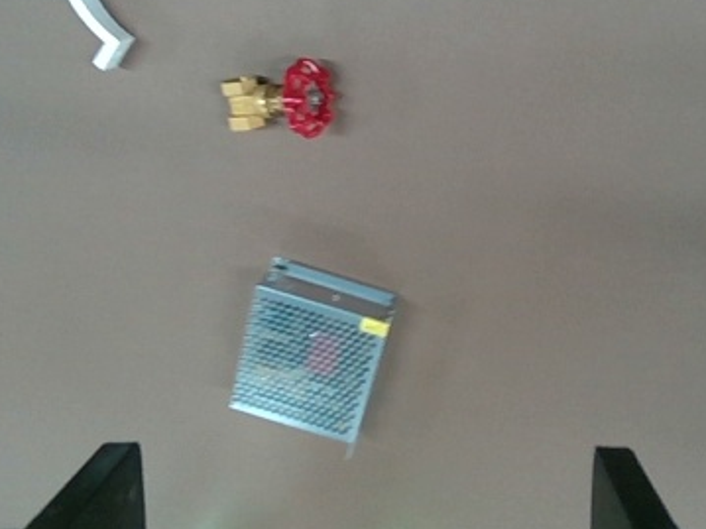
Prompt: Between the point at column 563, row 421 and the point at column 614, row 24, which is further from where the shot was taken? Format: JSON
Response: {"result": "point at column 563, row 421"}

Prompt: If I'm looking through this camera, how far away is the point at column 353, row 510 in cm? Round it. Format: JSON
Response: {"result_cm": 67}

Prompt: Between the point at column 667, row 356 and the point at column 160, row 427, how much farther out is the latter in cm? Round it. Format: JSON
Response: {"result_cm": 12}

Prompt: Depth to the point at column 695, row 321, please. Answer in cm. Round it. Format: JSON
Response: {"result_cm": 54}

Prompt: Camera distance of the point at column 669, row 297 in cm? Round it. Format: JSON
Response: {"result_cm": 54}

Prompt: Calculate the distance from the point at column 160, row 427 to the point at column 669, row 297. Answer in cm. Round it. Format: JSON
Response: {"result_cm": 43}

